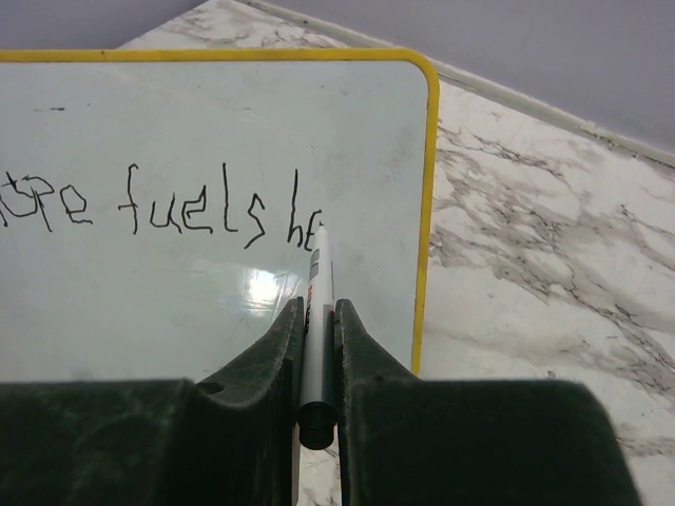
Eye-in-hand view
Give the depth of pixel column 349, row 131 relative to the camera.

22.1 cm.

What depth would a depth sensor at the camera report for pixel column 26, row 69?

21.4 cm.

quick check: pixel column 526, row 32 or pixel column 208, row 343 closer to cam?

Pixel column 208, row 343.

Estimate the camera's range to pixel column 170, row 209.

23.7 cm.

